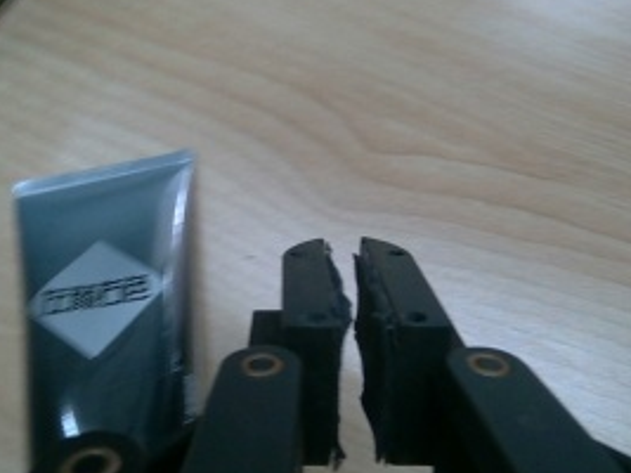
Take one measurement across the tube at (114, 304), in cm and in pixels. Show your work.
Real span ≈ 4.5 cm
Edge pixels: (25, 311), (188, 300)
Apparent span = sqrt((188 - 25)^2 + (311 - 300)^2) = 163 px
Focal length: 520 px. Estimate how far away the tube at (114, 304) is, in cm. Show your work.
Distance = focal length * real span / apparent span = 520 * 4.5 / 163 = 14.4 cm
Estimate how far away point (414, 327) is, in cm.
7.5
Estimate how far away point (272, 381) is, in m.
0.07
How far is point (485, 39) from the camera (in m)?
0.20
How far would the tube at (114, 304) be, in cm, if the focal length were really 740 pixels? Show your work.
Distance = focal length * real span / apparent span = 740 * 4.5 / 163 = 20.4 cm
